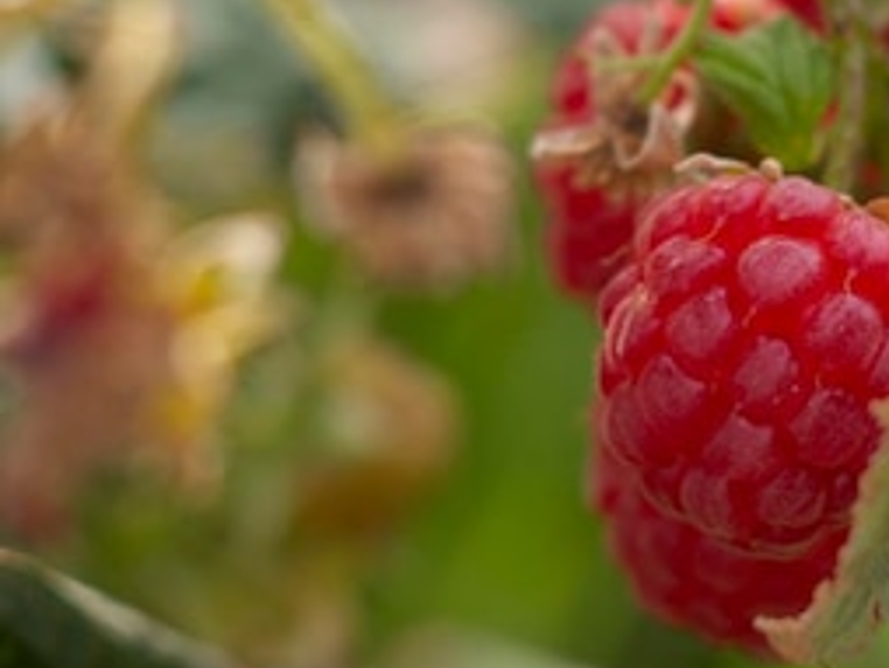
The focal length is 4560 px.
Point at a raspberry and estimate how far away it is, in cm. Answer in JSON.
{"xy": [768, 354], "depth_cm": 21.7}
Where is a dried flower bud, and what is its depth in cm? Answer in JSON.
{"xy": [414, 204], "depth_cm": 29.2}
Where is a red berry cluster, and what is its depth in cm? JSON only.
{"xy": [799, 257], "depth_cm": 21.7}
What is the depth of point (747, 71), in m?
0.227
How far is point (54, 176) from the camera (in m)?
0.276
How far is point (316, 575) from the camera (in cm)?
32.5
